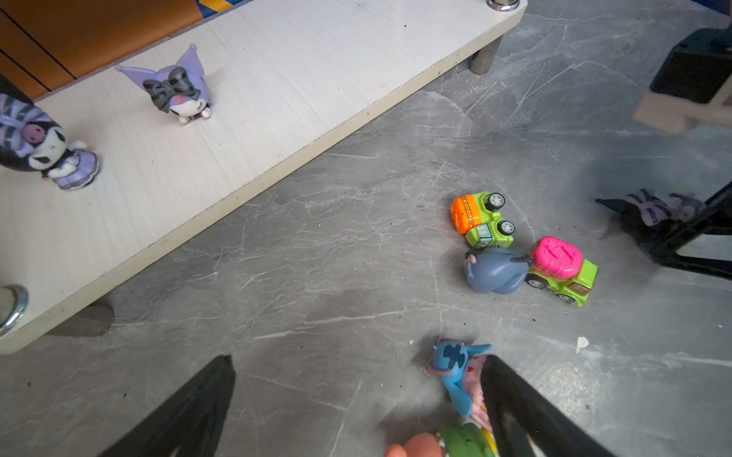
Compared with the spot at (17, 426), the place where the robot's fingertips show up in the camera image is higher.
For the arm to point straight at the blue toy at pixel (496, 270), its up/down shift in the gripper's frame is 2.3 centimeters down.
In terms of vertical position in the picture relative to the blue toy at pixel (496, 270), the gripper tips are further down.
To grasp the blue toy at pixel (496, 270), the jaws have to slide right.
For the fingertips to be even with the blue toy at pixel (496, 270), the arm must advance 8.8 centimeters.
